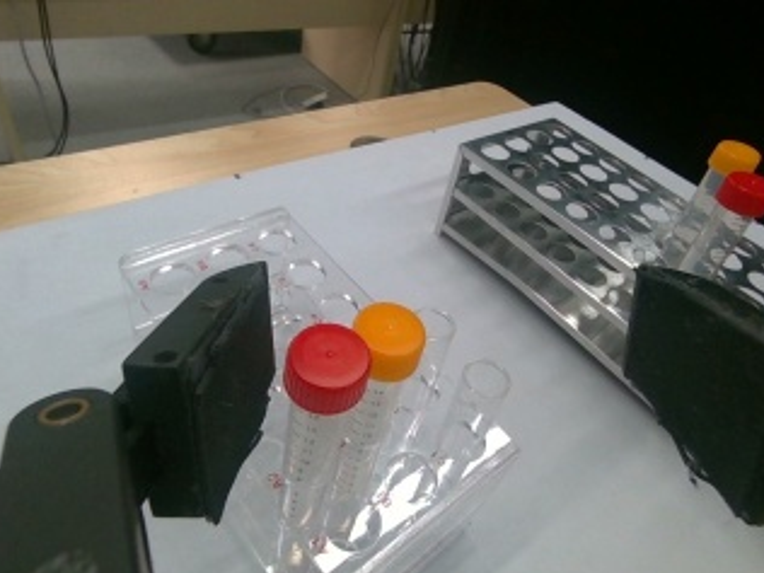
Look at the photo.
Prompt: Looking at the red cap at (327, 368), how wide is it?
Response: 0.8 in.

Prompt: Looking at this photo, what's the depth of the orange cap at (388, 339)?
Response: 5.6 in.

